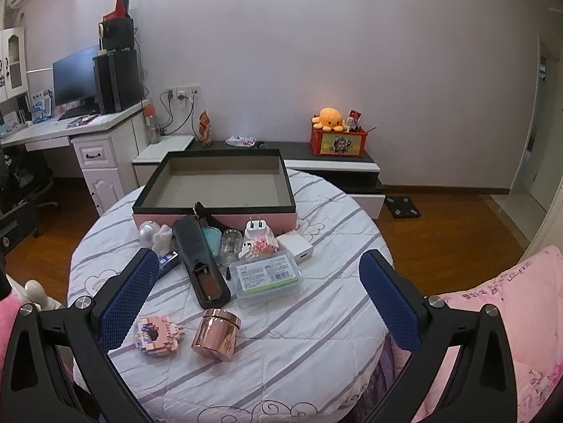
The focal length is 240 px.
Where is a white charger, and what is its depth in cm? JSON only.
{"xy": [291, 241], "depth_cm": 36.9}
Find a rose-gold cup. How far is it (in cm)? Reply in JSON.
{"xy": [215, 339], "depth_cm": 21.3}
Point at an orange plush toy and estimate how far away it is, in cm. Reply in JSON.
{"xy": [330, 120], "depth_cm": 133.9}
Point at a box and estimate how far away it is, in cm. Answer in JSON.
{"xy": [239, 185], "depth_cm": 54.2}
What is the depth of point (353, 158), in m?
1.401
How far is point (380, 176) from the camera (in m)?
1.738
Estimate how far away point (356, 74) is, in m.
1.370
